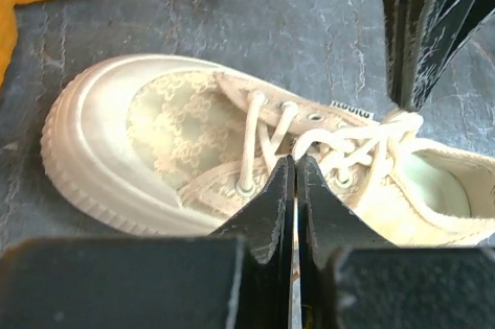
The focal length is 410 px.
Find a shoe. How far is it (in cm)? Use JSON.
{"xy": [162, 144], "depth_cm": 19.2}
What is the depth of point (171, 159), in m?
0.192
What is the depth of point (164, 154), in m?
0.191
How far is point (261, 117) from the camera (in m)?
0.206
